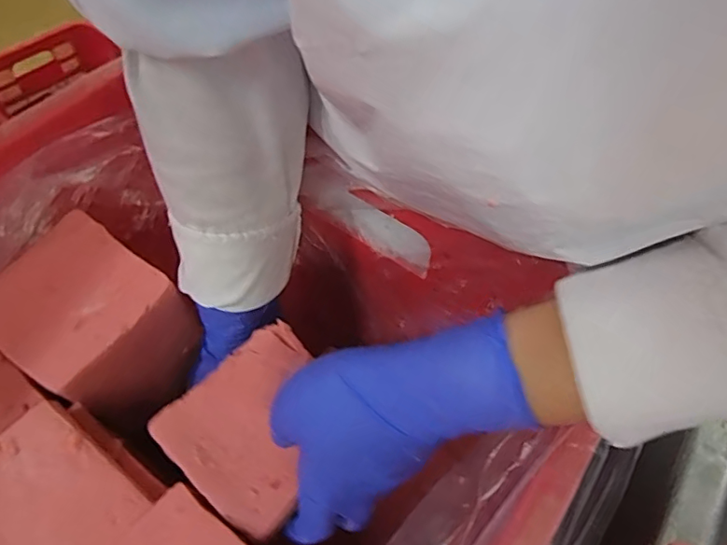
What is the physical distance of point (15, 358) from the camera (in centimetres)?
29.9

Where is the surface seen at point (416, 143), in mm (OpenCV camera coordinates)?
(18, -43, 181)

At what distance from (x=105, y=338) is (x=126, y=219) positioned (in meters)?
0.144

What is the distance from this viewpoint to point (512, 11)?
133 millimetres

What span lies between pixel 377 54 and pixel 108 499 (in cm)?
25.5

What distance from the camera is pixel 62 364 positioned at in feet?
0.976

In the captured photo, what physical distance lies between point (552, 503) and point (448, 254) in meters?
0.160

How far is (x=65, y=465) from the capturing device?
27.4 centimetres

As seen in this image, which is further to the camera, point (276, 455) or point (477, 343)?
point (276, 455)

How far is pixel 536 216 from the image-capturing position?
0.610 feet

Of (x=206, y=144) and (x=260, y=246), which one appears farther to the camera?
(x=260, y=246)

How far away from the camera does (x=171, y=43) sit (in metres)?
0.224

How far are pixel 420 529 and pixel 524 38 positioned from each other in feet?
0.740

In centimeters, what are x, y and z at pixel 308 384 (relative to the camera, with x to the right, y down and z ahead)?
(-2.4, 5.0, 22.9)

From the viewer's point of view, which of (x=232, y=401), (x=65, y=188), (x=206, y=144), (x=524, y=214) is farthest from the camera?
(x=65, y=188)

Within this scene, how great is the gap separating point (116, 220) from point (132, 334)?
5.23 inches

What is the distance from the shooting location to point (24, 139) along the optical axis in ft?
1.055

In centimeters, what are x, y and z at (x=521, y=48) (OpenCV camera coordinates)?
(4.0, -5.7, 13.7)

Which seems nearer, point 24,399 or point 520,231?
point 520,231

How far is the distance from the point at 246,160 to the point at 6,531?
224 mm

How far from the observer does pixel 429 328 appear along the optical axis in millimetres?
400

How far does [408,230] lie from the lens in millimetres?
338

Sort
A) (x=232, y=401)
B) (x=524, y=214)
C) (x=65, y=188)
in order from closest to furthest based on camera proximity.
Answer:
(x=524, y=214) → (x=232, y=401) → (x=65, y=188)
